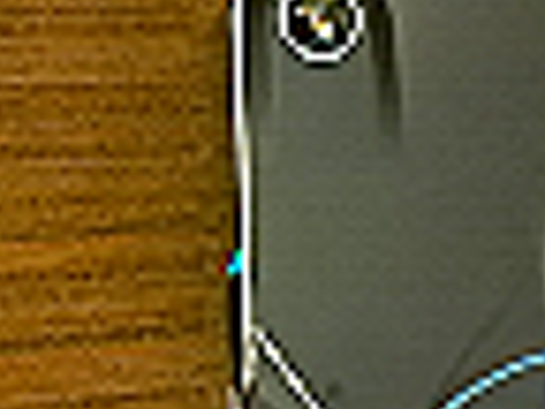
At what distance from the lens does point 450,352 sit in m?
0.403

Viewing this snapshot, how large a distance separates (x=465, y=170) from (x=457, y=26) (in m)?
0.102

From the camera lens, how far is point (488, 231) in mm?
420

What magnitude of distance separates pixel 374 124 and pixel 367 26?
67mm

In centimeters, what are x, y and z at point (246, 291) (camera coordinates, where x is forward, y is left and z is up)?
(41.7, 1.4, -5.1)

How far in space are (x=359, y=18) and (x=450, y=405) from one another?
0.251 m

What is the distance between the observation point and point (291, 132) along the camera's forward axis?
43.7cm

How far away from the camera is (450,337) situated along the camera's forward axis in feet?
1.330

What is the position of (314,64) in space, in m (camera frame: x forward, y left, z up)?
(0.445, -0.027, 0.090)

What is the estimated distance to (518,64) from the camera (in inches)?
17.56

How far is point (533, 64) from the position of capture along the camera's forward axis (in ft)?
1.464

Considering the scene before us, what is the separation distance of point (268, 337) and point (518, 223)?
0.560 ft

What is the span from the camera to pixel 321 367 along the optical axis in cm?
40.6

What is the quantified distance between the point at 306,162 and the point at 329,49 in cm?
7.6

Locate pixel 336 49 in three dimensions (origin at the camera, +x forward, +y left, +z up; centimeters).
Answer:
(44.3, -4.2, 10.0)

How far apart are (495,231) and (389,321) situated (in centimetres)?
8.9

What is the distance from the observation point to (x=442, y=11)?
0.453 m

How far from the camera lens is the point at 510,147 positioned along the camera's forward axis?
1.420 ft
